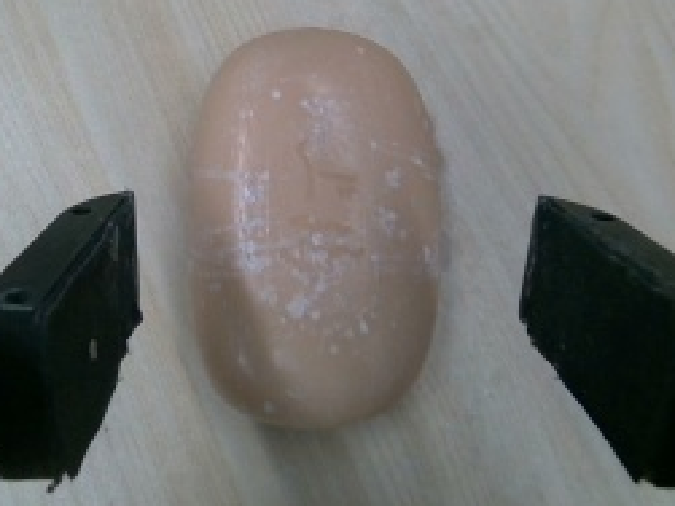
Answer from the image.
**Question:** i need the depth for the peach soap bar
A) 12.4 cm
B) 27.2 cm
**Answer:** A

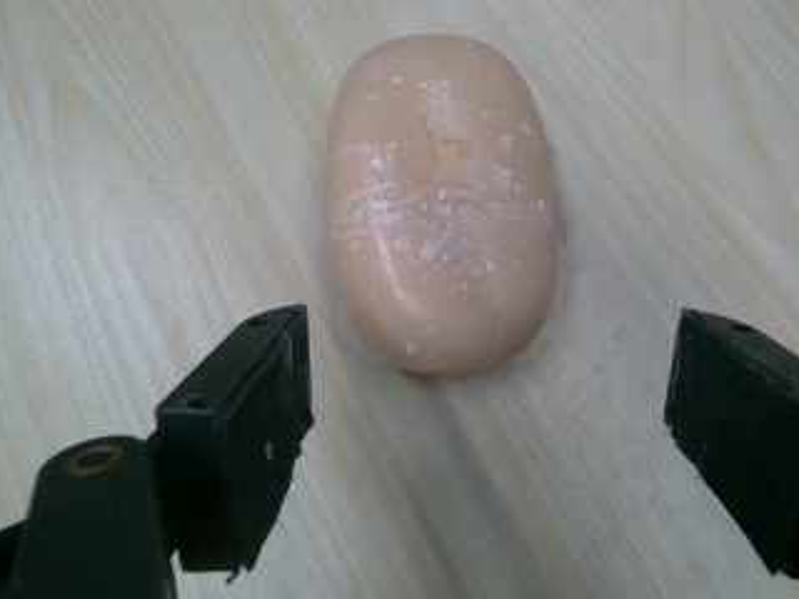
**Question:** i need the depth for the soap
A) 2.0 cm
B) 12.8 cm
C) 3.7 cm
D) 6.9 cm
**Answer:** B

